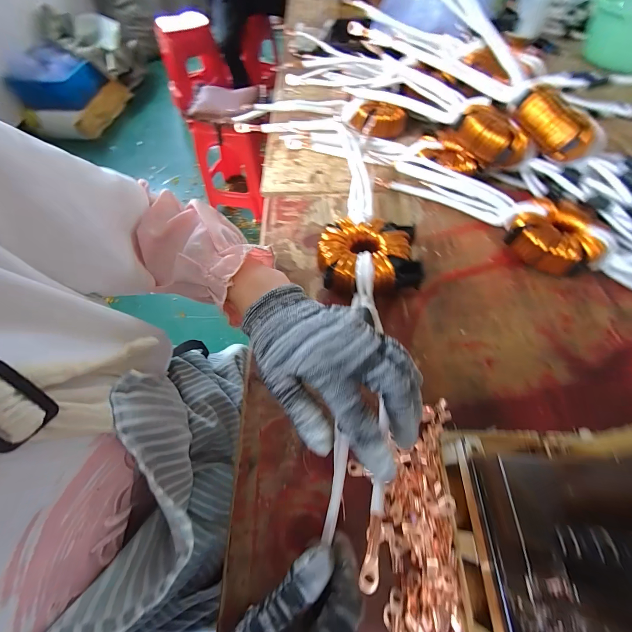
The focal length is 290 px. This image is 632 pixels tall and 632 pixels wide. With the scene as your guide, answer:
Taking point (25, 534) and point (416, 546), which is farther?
point (416, 546)

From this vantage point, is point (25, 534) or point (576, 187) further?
point (576, 187)

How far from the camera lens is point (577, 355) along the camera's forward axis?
350mm

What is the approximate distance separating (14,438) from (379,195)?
0.535 meters

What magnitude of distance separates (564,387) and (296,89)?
86.7 cm

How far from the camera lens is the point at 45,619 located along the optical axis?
0.463 feet

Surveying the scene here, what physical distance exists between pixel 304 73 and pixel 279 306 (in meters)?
0.768

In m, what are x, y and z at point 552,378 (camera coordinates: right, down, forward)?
(0.272, 0.072, 0.334)

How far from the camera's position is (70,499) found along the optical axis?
0.153 metres

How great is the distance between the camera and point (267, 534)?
0.257 m

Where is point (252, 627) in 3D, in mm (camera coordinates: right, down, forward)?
(-37, 181, 169)

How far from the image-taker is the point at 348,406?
6.73 inches

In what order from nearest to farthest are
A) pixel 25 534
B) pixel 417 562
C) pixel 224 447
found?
pixel 25 534 < pixel 417 562 < pixel 224 447

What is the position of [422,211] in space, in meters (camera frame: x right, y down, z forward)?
(0.178, -0.175, 0.486)

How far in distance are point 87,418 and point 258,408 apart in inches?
6.95

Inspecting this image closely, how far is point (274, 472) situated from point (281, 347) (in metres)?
0.162

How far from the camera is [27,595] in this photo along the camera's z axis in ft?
0.449

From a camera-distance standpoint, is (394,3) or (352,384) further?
(394,3)

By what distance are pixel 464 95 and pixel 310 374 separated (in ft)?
1.858

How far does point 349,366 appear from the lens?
0.596ft

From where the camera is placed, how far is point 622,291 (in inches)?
15.69

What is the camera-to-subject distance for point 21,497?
0.137 meters

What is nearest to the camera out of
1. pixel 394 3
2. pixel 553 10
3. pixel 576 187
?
pixel 576 187
